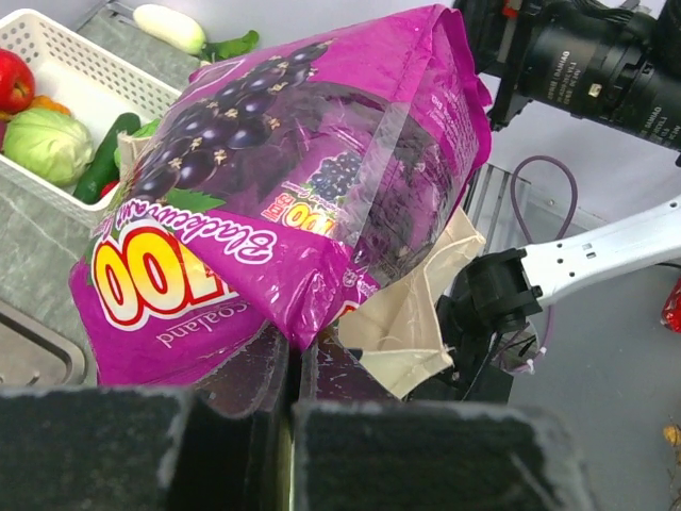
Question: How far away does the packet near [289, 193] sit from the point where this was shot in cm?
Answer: 11.6 cm

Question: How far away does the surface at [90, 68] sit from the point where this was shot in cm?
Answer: 64.8 cm

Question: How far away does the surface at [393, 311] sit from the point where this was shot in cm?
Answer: 39.5 cm

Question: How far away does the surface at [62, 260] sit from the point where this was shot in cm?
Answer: 55.4 cm

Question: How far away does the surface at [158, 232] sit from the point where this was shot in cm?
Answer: 12.3 cm

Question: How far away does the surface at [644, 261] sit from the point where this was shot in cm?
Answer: 45.1 cm

